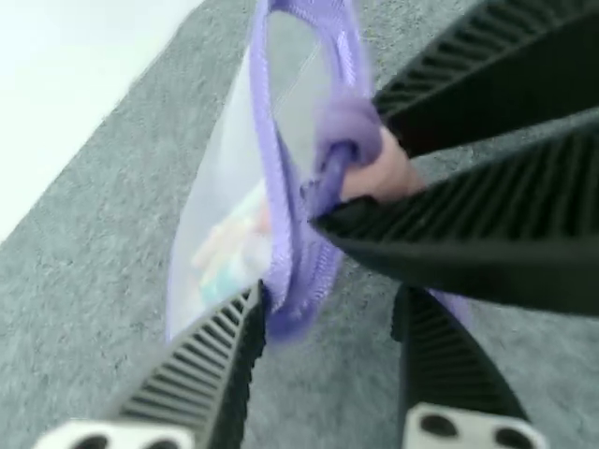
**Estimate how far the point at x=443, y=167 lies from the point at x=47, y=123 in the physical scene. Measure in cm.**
About 38.4 cm, straight-line.

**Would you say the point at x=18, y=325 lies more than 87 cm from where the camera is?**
no

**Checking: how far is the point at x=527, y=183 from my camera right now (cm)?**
That's 6.4 cm.

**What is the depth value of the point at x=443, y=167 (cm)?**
Maybe 28.1 cm.

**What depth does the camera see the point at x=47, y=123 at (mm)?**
427 mm.

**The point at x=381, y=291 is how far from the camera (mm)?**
It's roughly 259 mm from the lens.

